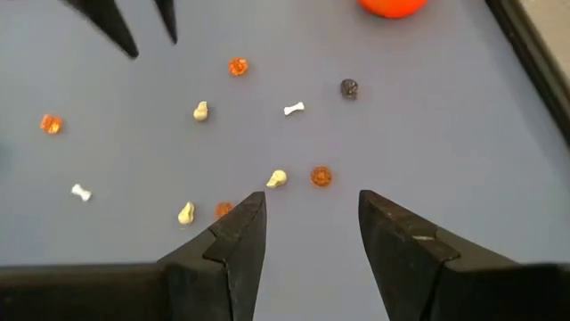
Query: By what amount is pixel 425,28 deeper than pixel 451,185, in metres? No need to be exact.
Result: roughly 0.05 m
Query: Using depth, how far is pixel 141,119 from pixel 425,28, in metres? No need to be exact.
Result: roughly 0.38 m
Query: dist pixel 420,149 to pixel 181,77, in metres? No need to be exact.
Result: roughly 0.31 m
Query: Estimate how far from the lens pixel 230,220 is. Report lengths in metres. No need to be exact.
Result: roughly 0.08 m
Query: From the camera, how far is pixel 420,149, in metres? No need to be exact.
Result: roughly 0.32 m
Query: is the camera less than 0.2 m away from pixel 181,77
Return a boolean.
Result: false
